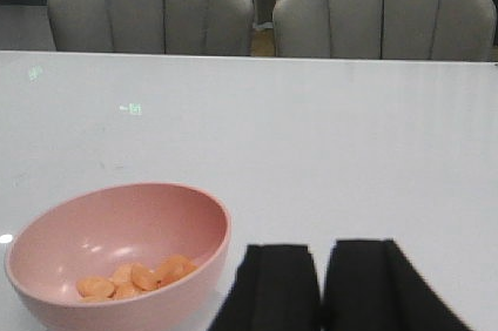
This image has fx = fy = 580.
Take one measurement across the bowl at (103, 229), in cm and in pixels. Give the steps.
Physical span ≈ 12.8 cm
Opposite edges: (29, 309), (226, 211)
Span in the image = sqrt((226 - 29)^2 + (309 - 211)^2) = 220 px
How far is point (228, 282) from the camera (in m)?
0.409
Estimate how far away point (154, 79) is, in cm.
83.7
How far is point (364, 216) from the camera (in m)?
0.494
